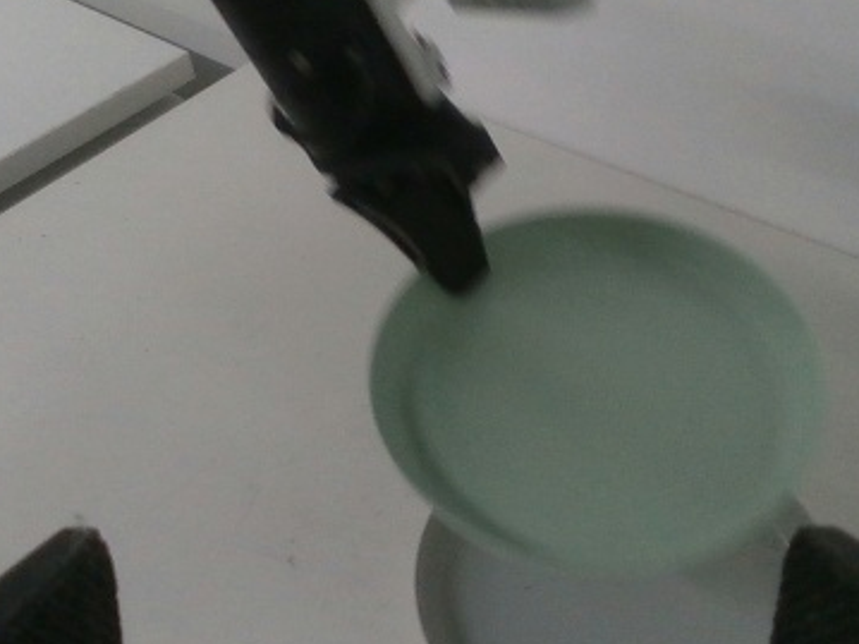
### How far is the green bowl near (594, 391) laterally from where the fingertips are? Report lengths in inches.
3.0 inches to the right

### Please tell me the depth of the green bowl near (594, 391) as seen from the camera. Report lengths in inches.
17.5 inches

